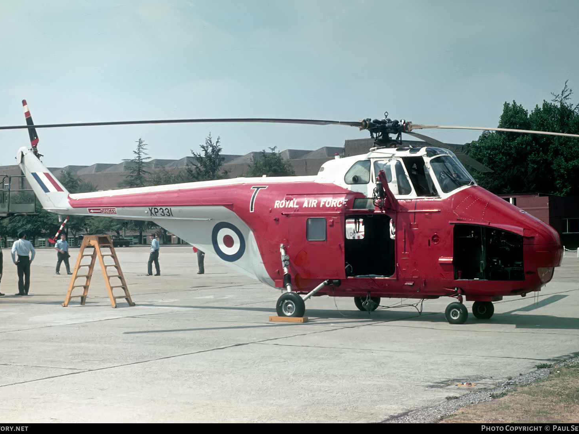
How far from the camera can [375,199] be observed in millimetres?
11629

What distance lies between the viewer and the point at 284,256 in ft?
40.5

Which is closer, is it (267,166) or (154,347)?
(154,347)

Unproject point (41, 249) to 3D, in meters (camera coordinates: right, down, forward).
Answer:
(-27.90, 3.63, 67.62)

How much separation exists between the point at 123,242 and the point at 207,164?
1535 cm

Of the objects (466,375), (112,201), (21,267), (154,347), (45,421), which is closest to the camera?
(45,421)

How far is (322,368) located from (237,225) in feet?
20.7

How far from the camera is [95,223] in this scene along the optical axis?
72.4 meters

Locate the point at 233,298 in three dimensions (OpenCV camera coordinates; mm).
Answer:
(-1575, 2279, 16840)

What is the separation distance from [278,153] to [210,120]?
68.1m

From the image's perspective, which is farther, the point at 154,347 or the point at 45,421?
the point at 154,347

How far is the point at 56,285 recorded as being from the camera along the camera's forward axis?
21559 millimetres

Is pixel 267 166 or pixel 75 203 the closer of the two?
pixel 75 203

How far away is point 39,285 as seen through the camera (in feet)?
71.2

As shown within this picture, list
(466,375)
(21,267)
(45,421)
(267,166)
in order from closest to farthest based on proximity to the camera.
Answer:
(45,421) < (466,375) < (21,267) < (267,166)

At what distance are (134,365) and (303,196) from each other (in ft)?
18.6

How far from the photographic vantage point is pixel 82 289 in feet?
65.3

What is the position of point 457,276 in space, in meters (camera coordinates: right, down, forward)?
(3.13, 1.11, 11.21)

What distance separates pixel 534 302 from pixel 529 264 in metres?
5.27

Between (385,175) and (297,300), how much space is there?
3010mm

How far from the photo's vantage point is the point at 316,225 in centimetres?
1225

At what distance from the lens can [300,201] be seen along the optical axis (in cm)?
1241

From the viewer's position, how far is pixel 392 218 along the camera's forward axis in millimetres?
11708
